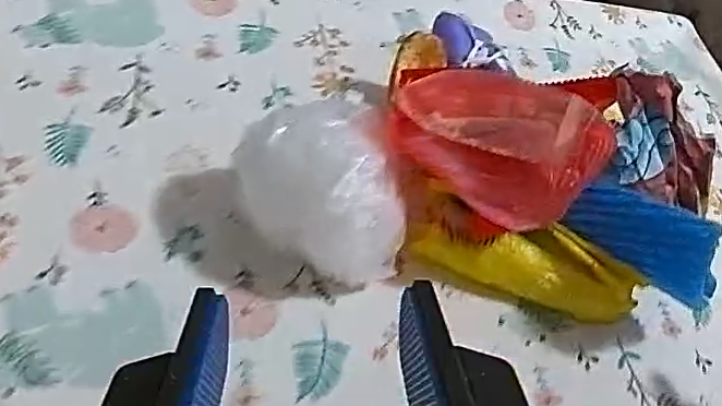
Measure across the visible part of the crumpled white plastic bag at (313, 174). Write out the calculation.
Real span: about 6.4 cm
Edges: (298, 105), (338, 290)
Span in the image = sqrt((338 - 298)^2 + (290 - 105)^2) = 189 px
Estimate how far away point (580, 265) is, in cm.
23.1
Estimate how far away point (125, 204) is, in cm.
23.5
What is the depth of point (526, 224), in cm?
21.5
